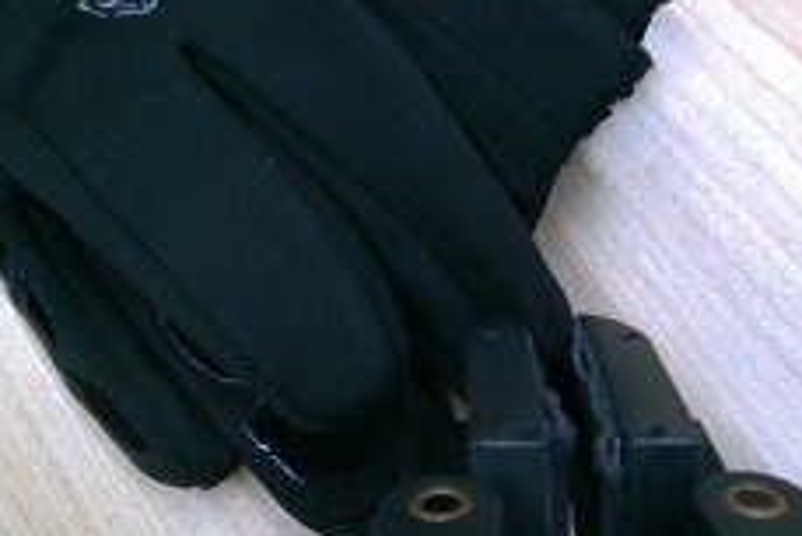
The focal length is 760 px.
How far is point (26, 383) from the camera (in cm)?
13.1
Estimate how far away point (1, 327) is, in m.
0.133
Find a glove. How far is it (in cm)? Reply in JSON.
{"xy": [225, 229], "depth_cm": 9.6}
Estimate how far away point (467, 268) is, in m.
0.102
